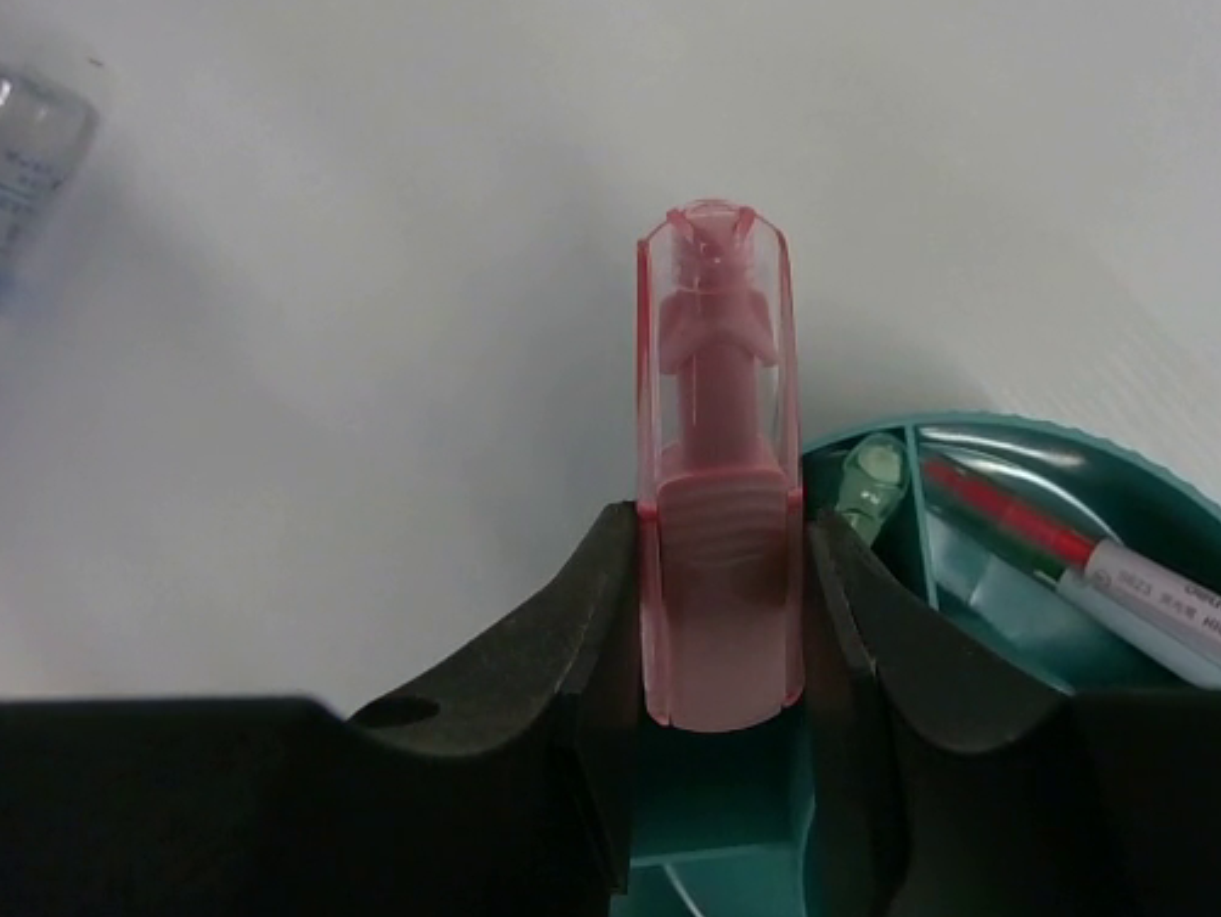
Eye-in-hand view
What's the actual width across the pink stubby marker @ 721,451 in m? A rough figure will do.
~0.02 m

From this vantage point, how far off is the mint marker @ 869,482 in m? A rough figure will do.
~0.17 m

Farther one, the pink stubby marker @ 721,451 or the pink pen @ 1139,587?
the pink pen

